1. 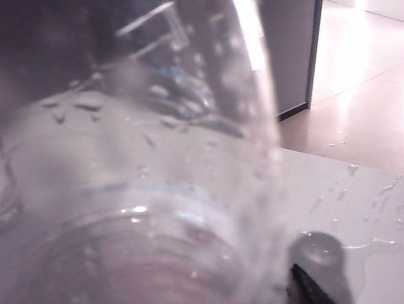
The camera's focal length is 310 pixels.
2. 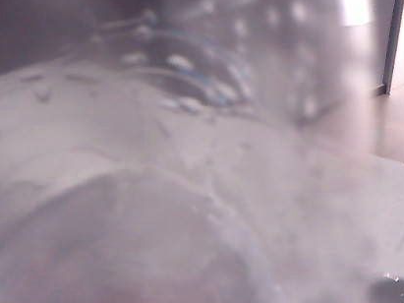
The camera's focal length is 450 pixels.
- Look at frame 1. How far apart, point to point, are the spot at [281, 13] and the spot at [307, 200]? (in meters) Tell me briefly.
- ~1.954 meters
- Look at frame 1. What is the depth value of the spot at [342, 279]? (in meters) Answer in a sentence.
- I'd say 0.204 meters.
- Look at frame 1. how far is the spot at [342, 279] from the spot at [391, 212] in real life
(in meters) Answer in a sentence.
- The distance is about 0.086 meters.
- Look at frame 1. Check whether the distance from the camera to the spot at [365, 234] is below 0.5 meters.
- Yes
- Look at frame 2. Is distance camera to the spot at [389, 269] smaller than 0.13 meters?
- No
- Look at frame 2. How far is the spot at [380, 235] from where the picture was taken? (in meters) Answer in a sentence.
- The camera is 0.265 meters from the spot at [380, 235].
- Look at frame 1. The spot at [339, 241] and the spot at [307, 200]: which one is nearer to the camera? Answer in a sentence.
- That would be the spot at [339, 241].
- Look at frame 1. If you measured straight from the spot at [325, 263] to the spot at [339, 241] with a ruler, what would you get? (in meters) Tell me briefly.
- Looks like 0.025 meters.
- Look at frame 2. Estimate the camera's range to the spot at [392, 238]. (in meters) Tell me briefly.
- Roughly 0.262 meters.
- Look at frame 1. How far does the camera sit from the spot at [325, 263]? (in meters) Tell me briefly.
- Close to 0.215 meters.
